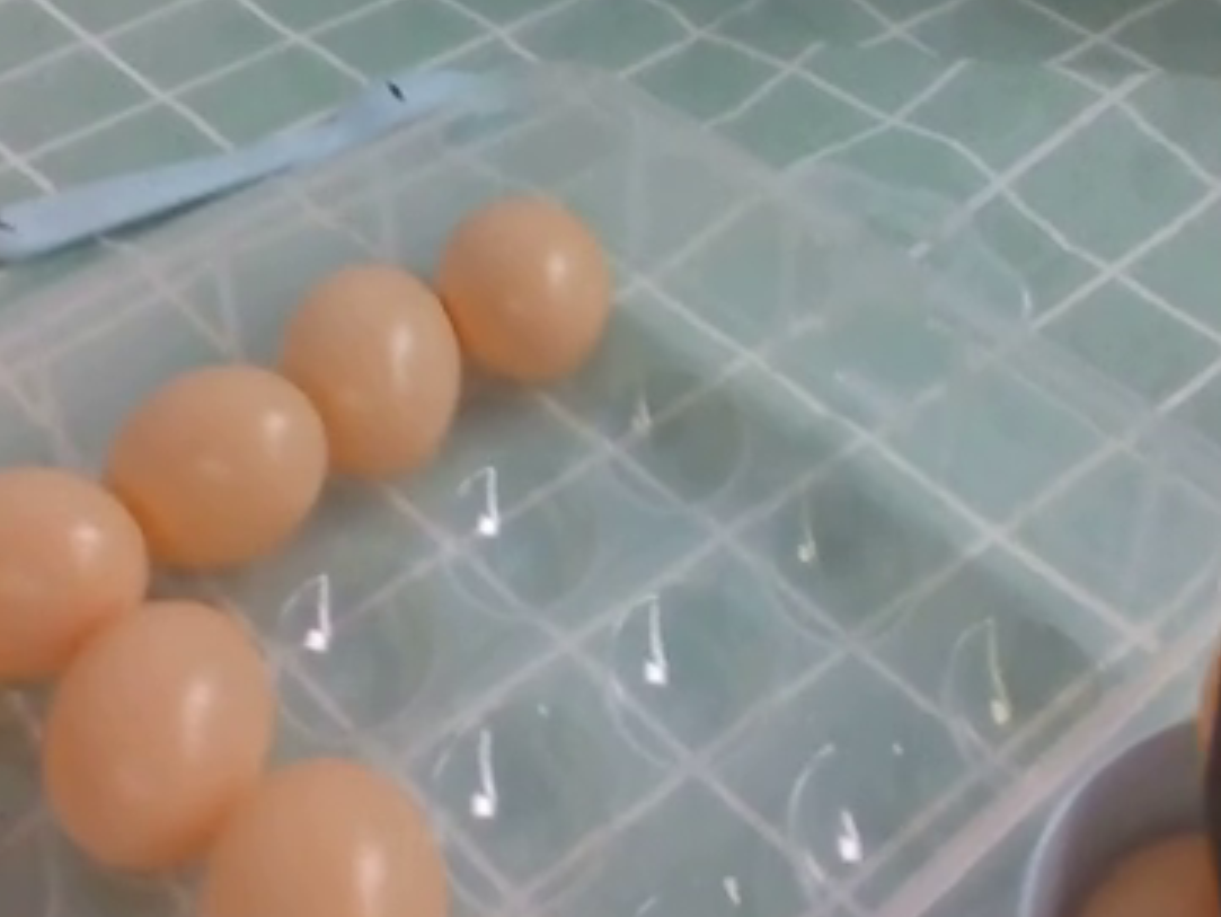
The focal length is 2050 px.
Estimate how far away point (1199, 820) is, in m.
0.37
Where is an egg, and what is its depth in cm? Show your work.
Location: (326, 884)
Opposite edges: (201, 896), (448, 896)
Size in the image = 448 − 201 = 247 px
True size ≈ 4.2 cm
Distance from the camera = focal length × true size ÷ size in the image = 2050 × 4.2 ÷ 247 = 34.9 cm
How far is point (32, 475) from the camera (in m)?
0.43
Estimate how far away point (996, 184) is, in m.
0.57
